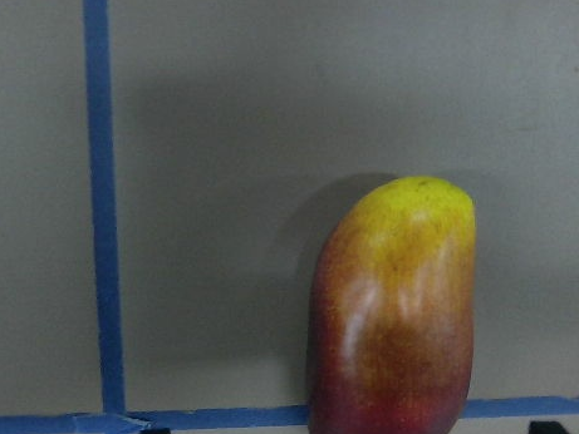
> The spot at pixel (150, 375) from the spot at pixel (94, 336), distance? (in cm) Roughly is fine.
3 cm
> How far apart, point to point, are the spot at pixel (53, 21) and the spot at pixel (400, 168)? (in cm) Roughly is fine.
15 cm
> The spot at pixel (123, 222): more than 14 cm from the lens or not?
Yes
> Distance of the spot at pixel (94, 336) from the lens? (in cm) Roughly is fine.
25 cm
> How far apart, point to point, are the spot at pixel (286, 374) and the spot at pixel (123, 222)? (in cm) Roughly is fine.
10 cm
